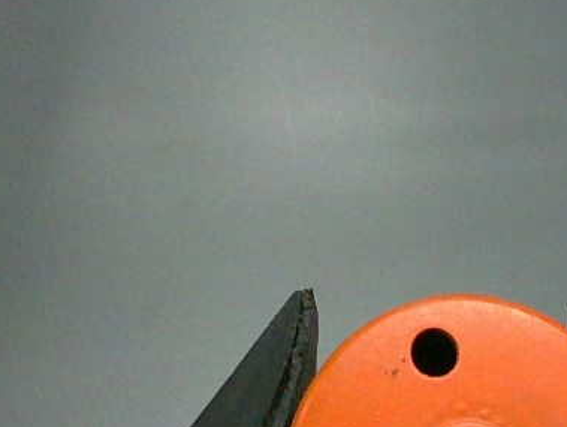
Taking depth into account, the orange cap at (x=477, y=426) and the point at (x=277, y=384) are 1 in apart.
Relative to the camera, the point at (x=277, y=384) sits at a depth of 3 in.
The z-distance from the camera to the point at (x=512, y=310) is 3 in.
The camera is separated from the orange cap at (x=477, y=426) by 3 in.
The depth at the point at (x=249, y=409) is 3 in.
